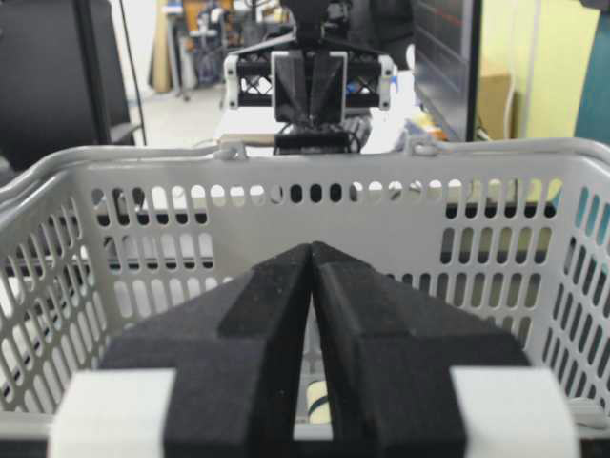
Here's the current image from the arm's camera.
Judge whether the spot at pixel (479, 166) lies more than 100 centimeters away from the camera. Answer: no
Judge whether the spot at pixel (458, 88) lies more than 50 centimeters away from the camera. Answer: yes
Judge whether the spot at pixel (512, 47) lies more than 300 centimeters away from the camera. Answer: no
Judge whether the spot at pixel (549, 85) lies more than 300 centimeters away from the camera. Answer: no
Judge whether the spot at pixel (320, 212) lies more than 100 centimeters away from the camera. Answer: no
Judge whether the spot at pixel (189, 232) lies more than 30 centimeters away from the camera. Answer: yes
